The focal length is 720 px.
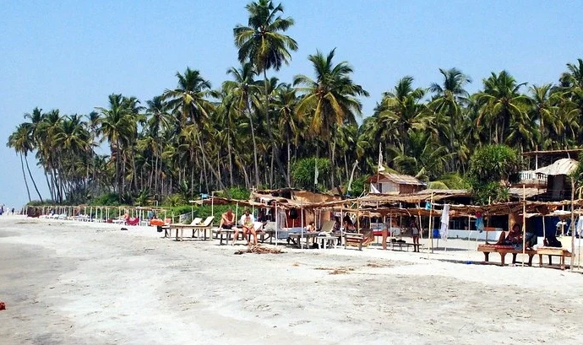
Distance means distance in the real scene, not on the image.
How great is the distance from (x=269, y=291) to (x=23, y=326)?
4015mm

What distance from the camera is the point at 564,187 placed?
134ft

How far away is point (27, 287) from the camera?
1524 centimetres

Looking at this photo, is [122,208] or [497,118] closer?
[497,118]

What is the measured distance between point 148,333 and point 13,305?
4.36 meters

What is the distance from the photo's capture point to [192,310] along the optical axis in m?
10.8

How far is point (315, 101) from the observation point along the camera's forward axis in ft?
156

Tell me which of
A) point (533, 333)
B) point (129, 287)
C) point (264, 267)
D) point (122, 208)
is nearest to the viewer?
point (533, 333)

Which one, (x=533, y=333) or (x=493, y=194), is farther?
(x=493, y=194)

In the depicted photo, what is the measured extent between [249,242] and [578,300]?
15.0m

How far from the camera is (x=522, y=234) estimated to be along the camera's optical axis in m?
18.9

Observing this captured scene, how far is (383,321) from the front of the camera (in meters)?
9.36

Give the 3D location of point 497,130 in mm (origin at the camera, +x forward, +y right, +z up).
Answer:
(56143, 15993, 3285)

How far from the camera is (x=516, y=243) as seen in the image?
1860 centimetres

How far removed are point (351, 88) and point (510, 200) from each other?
12.8 metres

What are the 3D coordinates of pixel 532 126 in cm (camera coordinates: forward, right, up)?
(5772, 1928, 365)

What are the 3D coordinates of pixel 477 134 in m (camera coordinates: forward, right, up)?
(61.80, 15.94, 3.25)

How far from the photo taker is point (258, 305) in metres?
10.9

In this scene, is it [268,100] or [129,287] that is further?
[268,100]

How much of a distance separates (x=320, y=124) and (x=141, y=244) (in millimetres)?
21054

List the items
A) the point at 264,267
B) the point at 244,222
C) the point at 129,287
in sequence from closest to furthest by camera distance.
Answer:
the point at 129,287 → the point at 264,267 → the point at 244,222

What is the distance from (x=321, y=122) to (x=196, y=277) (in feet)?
108

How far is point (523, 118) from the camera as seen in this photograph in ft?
178
